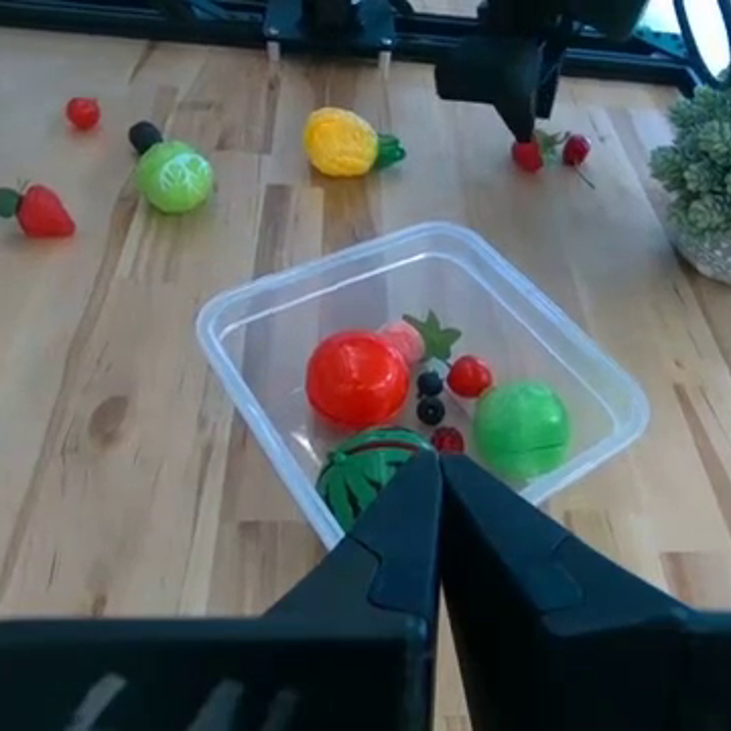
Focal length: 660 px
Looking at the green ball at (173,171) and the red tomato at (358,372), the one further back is the green ball.
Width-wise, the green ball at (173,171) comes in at 0.050 m.
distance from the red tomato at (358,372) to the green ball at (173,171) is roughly 0.218 m
